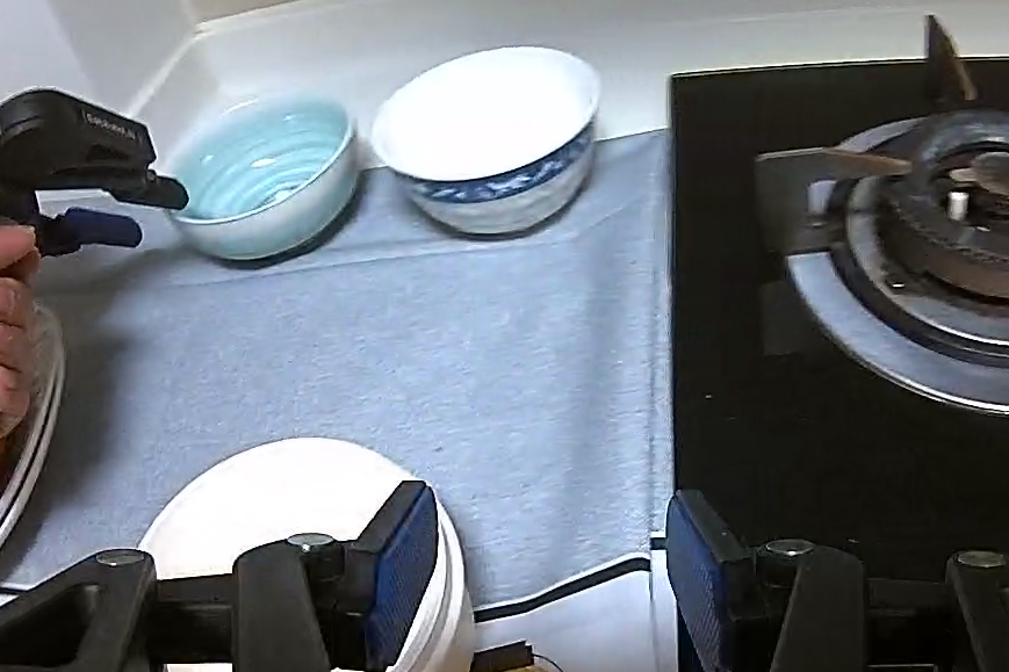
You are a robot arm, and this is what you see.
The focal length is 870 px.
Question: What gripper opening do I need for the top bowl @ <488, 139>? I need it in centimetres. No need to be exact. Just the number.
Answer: 11

